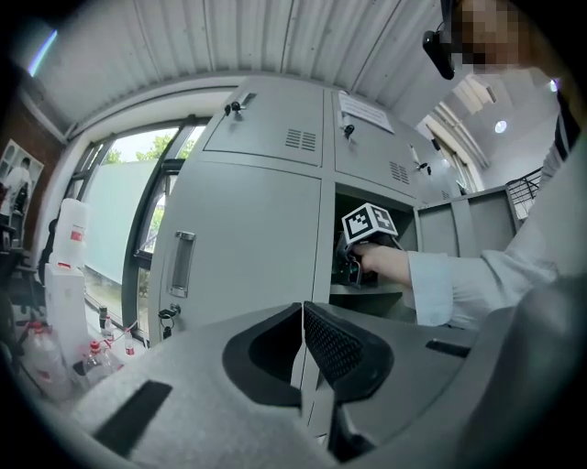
Looking at point x=210, y=169 and point x=183, y=266, what sits nearer the lens is point x=183, y=266.
Seen from the camera, point x=244, y=224 lies at a depth of 0.217 metres.
Measured from the camera, point x=378, y=267 is 0.237 metres away.
Along the camera's viewing axis, point x=328, y=234 is 0.240 metres out.
In camera coordinates, point x=330, y=225 has a depth of 0.244 metres.
The depth of point x=238, y=184 is 0.229 metres.
As the crow flies, point x=238, y=184 to point x=210, y=169 is 0.071 metres.
